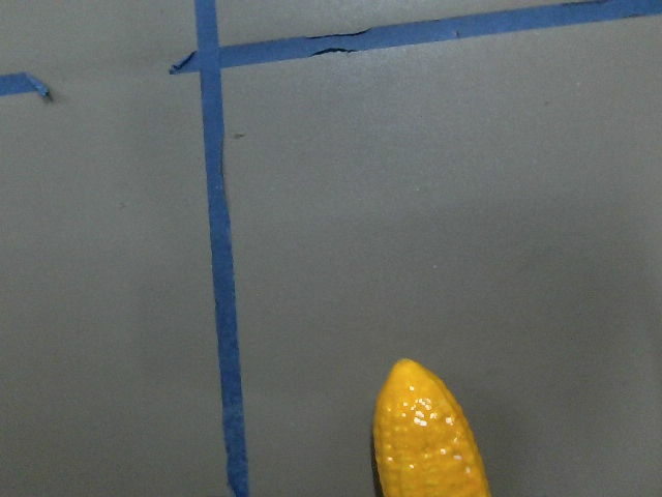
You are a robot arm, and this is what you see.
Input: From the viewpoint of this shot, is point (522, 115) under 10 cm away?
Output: No.
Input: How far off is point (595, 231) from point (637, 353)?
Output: Approx. 5.6 cm.
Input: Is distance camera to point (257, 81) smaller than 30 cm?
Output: Yes.
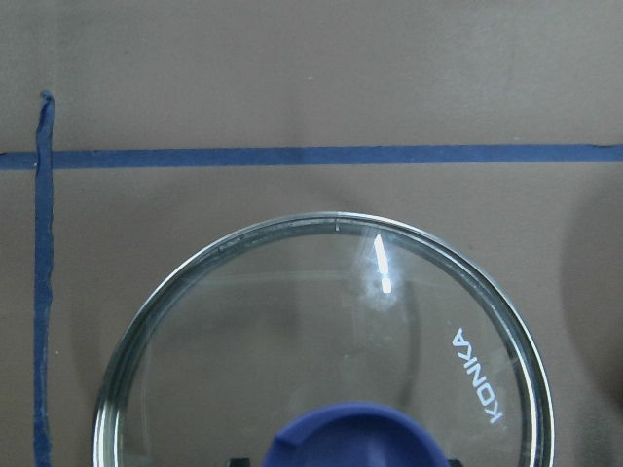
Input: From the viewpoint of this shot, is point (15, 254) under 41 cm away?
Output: Yes.
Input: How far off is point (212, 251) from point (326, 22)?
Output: Approx. 14.3 cm.
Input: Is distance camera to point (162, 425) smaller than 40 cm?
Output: Yes.
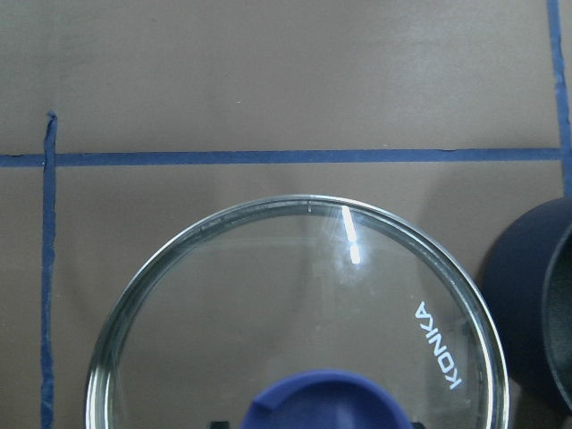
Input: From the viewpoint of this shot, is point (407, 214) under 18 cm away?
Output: No.
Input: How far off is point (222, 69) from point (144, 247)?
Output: Approx. 15.0 cm.
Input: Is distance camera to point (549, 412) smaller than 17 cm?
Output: No.
